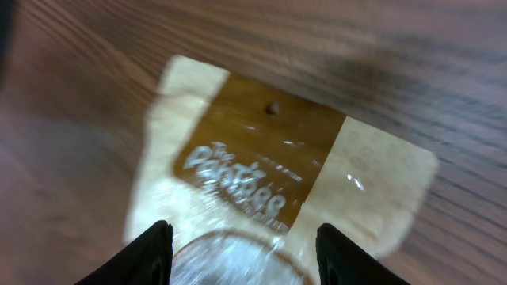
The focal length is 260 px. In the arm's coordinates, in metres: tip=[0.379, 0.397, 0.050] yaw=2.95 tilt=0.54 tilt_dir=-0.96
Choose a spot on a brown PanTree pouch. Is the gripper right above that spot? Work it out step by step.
Brown PanTree pouch: pixel (252, 157)
Spot straight below the gripper: (275, 210)
Offset right in the picture ~ -0.013 m
Offset up in the picture ~ 0.024 m
Picture right, in the arm's axes = (cos(yaw), sin(yaw)) = (cos(2.95), sin(2.95)) = (-0.982, 0.190)
Picture up, in the arm's axes = (-sin(yaw), cos(yaw)) = (-0.190, -0.982)
Move = offset right * picture right + offset up * picture up = -0.013 * (-0.982, 0.190) + 0.024 * (-0.190, -0.982) = (0.008, -0.026) m
Goal = tip + move = (0.379, 0.397) + (0.008, -0.026) = (0.387, 0.371) m
Distance to move = sqrt(0.008**2 + (-0.026)**2) = 0.027 m
Lined up (within 0.02 m)? 0.027 >= 0.02, so no
